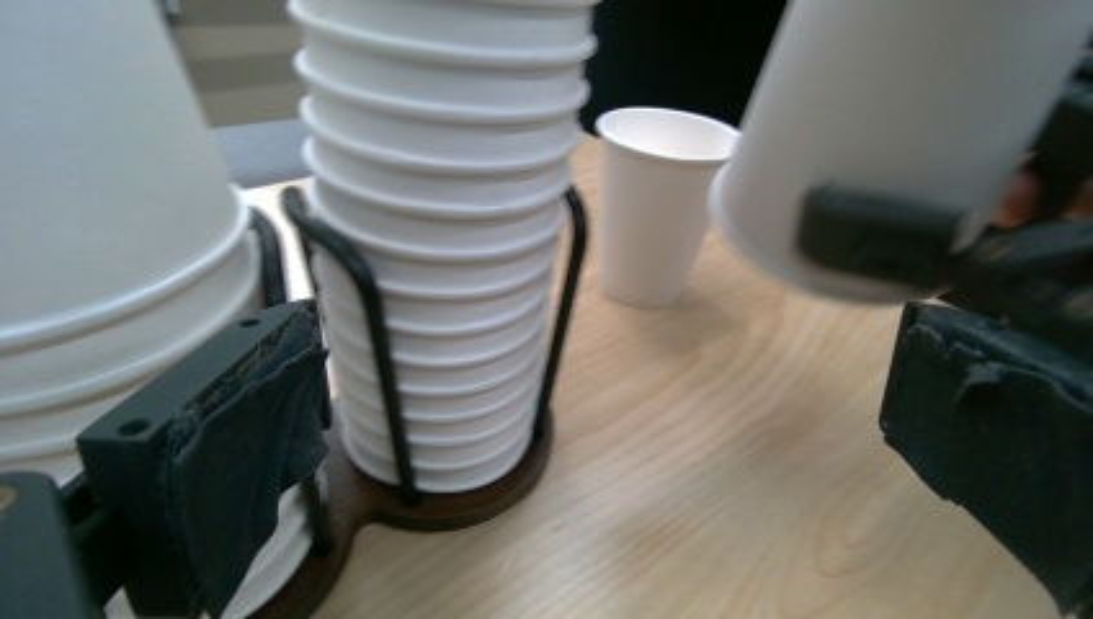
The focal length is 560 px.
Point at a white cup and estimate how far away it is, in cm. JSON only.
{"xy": [640, 246], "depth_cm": 34.5}
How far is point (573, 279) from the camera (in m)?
0.213
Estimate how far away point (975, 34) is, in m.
0.127
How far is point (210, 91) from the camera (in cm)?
137.7
